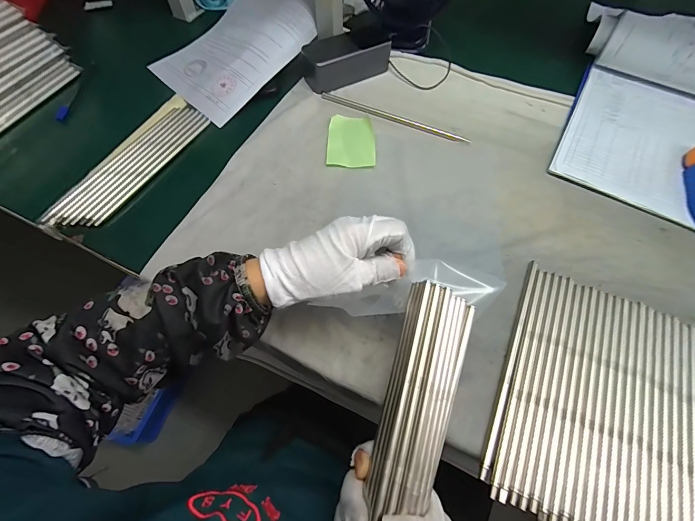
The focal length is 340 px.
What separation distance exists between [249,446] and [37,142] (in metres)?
0.575

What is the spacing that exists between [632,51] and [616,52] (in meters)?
0.020

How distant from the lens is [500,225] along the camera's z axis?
406 millimetres

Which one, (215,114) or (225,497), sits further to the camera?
(215,114)

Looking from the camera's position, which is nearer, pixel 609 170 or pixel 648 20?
pixel 609 170

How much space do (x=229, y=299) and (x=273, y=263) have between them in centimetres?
4.1

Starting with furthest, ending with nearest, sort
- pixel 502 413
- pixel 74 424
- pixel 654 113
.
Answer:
pixel 654 113 > pixel 502 413 > pixel 74 424

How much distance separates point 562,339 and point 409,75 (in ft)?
1.458

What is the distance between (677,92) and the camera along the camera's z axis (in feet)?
1.746

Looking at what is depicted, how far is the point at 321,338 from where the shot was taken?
345 millimetres

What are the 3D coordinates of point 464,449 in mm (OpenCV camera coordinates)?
(101, 164, 299)

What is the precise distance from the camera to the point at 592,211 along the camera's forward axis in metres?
0.418

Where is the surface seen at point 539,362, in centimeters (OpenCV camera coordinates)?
(18.4, 9.8, 32.9)

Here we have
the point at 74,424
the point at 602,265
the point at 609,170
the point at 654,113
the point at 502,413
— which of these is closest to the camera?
the point at 74,424

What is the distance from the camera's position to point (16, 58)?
48.8cm

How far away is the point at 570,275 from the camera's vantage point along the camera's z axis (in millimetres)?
377

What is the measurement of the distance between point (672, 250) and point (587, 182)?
12.0cm

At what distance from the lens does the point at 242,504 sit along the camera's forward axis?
0.221 m

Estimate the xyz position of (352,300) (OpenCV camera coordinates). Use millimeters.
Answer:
(4, 35, 301)

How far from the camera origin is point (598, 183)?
0.439 metres

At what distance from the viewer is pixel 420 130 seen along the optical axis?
46.8 cm

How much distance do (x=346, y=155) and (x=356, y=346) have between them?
25.3 cm
